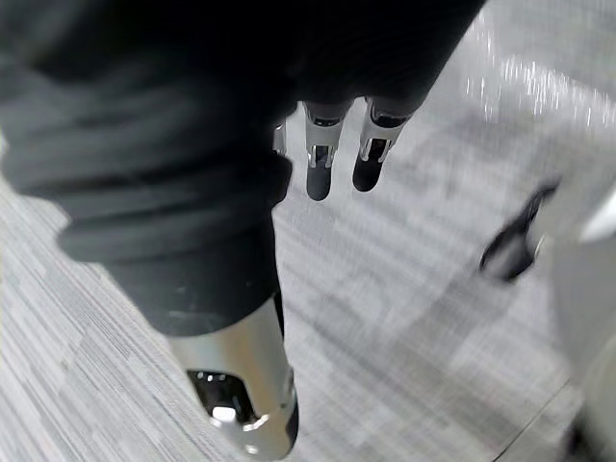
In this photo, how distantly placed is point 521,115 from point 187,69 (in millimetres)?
569

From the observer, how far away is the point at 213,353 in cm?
6.1

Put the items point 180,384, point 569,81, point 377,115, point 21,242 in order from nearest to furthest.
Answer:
point 377,115 < point 569,81 < point 180,384 < point 21,242

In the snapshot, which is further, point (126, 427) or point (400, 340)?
point (126, 427)

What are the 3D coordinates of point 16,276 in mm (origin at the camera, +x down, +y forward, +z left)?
(109, 898, 879)

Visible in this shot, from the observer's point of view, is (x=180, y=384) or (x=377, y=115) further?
(x=180, y=384)

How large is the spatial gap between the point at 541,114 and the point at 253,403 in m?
0.577

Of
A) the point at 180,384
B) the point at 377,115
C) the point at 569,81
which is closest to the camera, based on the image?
the point at 377,115

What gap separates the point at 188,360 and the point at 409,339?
1.621 ft

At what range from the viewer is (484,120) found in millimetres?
464

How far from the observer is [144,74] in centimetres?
3.8

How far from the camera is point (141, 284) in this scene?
5.4 cm

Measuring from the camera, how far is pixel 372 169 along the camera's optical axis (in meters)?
0.155

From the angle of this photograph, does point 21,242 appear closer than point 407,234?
No

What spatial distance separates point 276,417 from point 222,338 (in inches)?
1.08

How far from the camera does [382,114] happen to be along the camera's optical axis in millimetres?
89

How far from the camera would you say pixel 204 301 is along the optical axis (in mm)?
56

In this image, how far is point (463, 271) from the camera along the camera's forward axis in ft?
1.513

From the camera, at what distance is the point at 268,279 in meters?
0.063

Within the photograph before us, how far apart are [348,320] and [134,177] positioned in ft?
1.677

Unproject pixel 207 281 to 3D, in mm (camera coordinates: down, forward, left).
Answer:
(7, 54, 17)

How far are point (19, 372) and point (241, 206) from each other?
1269mm

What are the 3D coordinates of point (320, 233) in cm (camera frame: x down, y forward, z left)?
(-1.5, 53.7, -3.8)
